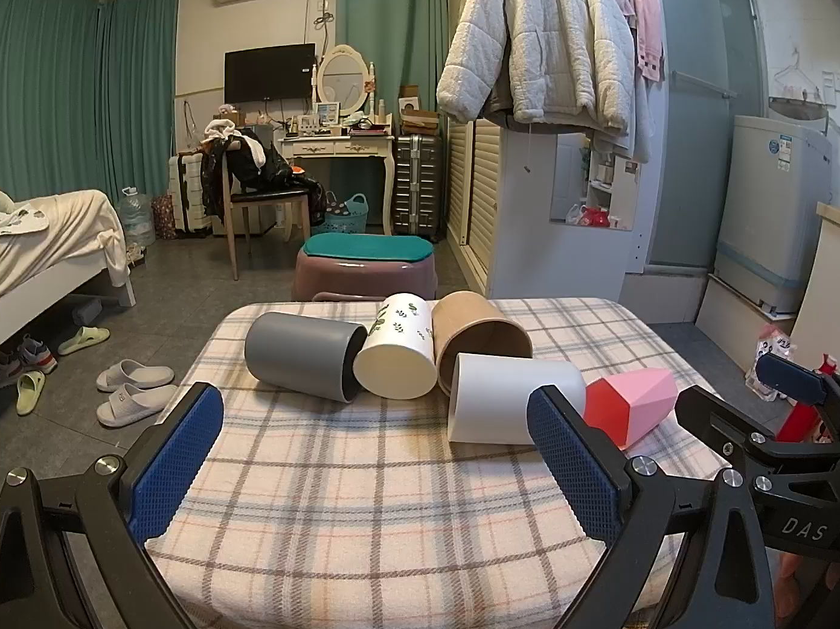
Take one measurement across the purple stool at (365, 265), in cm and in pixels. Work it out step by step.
Real span ≈ 31.7 cm
Endpoints: (295, 267), (434, 265)
Span in the image = √((434 - 295)² + (267 - 265)²) = 139 px
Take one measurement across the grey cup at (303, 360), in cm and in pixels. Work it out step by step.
Real span ≈ 6.7 cm
Endpoints: (299, 391), (310, 317)
Span in the image = √((310 - 299)² + (391 - 317)²) = 75 px
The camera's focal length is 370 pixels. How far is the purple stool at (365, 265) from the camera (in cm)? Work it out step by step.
Distance = focal length × real span / span in the image = 370 × 31.7 / 139 = 84.4 cm
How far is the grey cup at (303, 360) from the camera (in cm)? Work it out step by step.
Distance = focal length × real span / span in the image = 370 × 6.7 / 75 = 33.1 cm
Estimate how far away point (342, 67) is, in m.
2.361
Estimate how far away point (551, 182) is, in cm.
117.4
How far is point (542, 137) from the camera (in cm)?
110.8
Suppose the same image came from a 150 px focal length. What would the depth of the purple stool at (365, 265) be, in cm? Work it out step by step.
Distance = focal length × real span / span in the image = 150 × 31.7 / 139 = 34.2 cm
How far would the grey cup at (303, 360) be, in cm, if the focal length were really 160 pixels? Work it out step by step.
Distance = focal length × real span / span in the image = 160 × 6.7 / 75 = 14.3 cm
